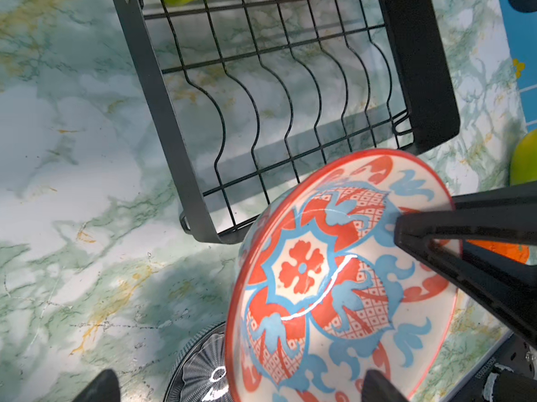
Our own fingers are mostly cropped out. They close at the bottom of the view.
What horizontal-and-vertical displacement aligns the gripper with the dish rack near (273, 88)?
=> Approximately 38 mm right and 53 mm up.
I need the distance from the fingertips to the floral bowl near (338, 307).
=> It measures 97 mm.
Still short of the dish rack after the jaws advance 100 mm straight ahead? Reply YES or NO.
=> YES
